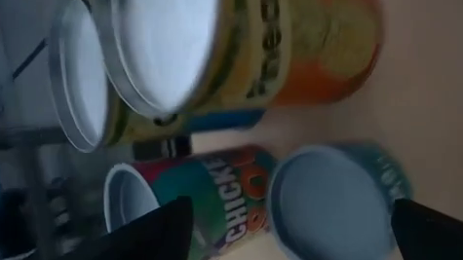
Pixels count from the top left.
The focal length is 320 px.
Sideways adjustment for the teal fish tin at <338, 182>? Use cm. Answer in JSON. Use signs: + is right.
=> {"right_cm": 2}
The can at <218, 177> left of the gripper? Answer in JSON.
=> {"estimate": true}
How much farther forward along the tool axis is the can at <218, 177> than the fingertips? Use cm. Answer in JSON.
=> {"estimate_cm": 4}
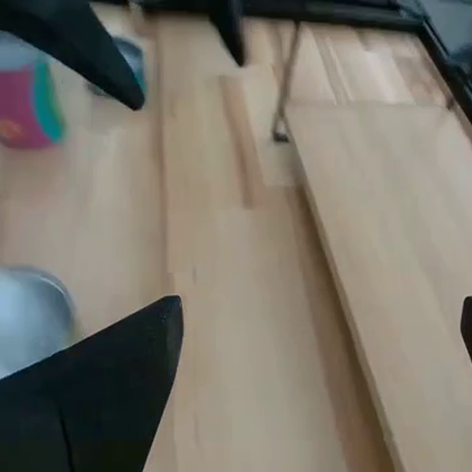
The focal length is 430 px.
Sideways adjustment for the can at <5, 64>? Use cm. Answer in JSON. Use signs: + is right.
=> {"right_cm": -23}
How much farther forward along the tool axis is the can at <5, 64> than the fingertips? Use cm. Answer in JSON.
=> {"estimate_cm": 26}
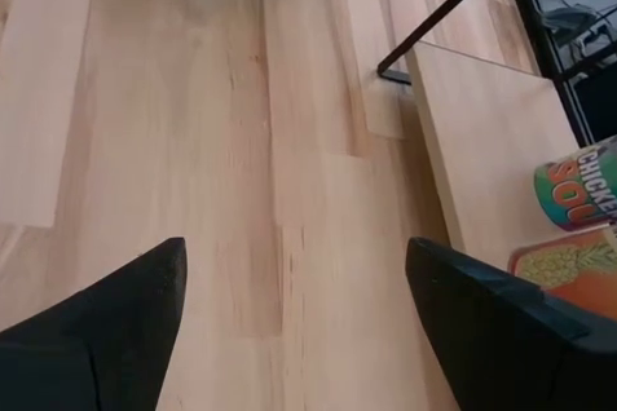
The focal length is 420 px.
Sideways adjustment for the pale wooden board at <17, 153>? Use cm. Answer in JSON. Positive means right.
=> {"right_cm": -15}
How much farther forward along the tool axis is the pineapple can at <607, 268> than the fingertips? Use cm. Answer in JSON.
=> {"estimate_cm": 12}
